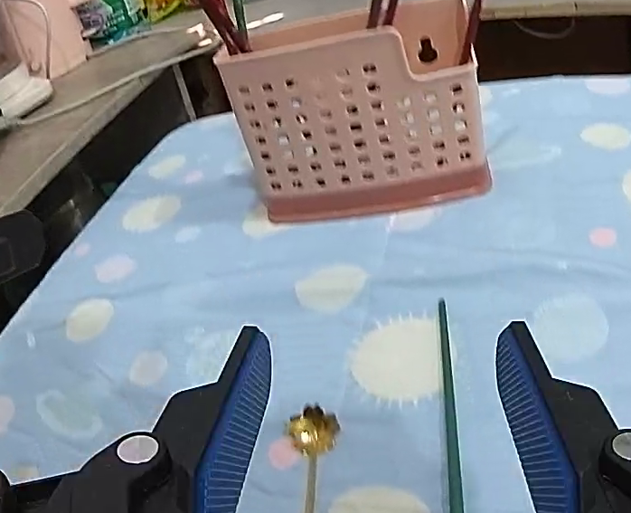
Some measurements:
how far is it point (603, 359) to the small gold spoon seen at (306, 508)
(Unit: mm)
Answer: about 177 mm
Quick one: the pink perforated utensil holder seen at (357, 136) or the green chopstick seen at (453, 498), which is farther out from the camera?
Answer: the pink perforated utensil holder
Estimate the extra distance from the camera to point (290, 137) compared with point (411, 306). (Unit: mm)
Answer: about 61 mm
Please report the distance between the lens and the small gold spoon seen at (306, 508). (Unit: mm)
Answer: about 265 mm
